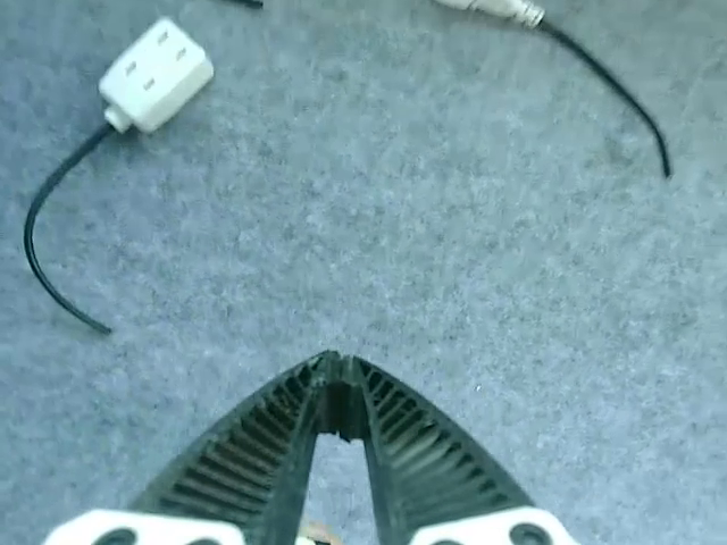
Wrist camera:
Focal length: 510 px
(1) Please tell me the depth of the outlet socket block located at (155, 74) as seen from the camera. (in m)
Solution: Somewhere near 0.244 metres.
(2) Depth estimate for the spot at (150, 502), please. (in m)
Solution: 0.080 metres.
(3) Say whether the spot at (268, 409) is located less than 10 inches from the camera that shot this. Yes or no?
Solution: Yes
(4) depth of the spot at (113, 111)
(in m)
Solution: Roughly 0.247 metres.
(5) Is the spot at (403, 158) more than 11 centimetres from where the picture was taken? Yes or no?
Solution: Yes
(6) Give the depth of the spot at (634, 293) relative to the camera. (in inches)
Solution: Its depth is about 11.7 inches.
